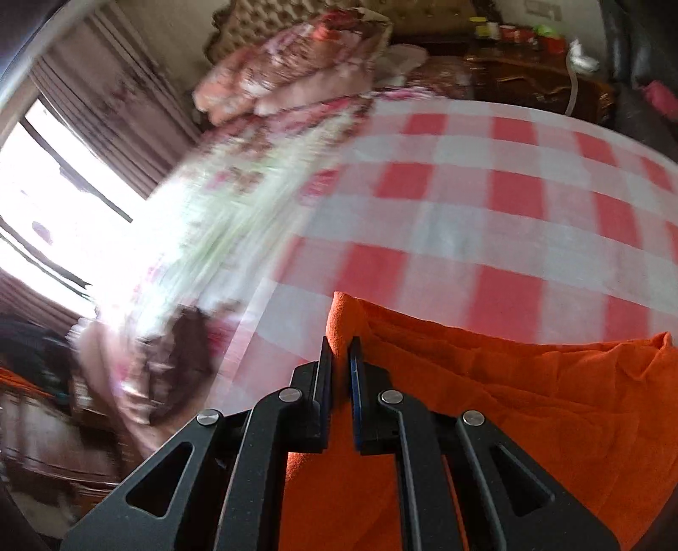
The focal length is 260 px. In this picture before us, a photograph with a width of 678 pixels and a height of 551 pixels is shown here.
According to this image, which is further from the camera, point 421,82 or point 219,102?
point 219,102

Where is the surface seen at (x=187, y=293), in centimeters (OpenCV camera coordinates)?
(-46.0, 3.9, 68.1)

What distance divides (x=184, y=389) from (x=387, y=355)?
0.553 m

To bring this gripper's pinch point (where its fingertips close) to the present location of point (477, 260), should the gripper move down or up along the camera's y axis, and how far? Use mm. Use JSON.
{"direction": "up", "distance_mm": 52}

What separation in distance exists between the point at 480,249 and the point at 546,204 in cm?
8.4

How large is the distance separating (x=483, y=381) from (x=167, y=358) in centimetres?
63.2

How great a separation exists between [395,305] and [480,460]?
15.0 cm

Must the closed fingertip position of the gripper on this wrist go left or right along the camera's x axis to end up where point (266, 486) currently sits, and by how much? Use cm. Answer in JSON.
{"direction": "left", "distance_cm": 1.8}

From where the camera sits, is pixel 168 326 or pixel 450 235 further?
pixel 168 326

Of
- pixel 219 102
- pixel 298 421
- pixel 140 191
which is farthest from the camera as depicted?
pixel 140 191

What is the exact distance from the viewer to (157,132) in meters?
1.599

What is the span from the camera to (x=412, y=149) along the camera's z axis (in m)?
0.265

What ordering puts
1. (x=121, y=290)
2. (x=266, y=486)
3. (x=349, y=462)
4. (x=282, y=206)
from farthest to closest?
(x=121, y=290), (x=282, y=206), (x=349, y=462), (x=266, y=486)

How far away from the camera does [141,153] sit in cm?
158.1

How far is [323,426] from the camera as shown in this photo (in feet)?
0.233

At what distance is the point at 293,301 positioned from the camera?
0.237 m

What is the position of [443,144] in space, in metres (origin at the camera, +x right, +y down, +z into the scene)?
(0.116, -0.153, 0.250)

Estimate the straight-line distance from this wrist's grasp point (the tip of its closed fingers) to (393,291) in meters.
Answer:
0.086

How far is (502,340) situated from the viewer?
0.137 meters

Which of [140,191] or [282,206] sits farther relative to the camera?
[140,191]

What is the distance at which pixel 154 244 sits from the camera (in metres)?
1.023

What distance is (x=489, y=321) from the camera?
0.521 feet

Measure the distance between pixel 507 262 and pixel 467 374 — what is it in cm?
9.4

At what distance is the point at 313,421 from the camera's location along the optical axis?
72mm

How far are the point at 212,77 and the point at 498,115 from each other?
1.634 meters

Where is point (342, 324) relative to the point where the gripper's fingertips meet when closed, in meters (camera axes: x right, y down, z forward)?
(-0.001, -0.016, -0.010)

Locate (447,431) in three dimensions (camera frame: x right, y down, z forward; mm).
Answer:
(33, 47, 67)
